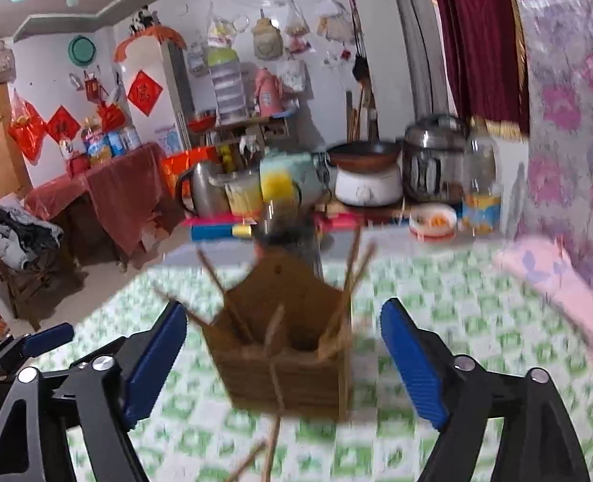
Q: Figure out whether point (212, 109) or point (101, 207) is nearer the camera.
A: Of point (101, 207) and point (212, 109), the shallower in depth is point (101, 207).
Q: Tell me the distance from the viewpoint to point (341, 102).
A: From the look of it, point (341, 102) is 2.17 m from the camera.
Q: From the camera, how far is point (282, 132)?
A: Point (282, 132) sits 2.11 m from the camera.
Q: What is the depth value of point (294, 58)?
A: Point (294, 58) sits 2.03 m from the camera.
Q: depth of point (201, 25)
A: The camera sees point (201, 25) at a depth of 1.97 m.
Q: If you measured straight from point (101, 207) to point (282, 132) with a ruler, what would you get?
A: A string stretched from point (101, 207) to point (282, 132) would measure 1.41 m.
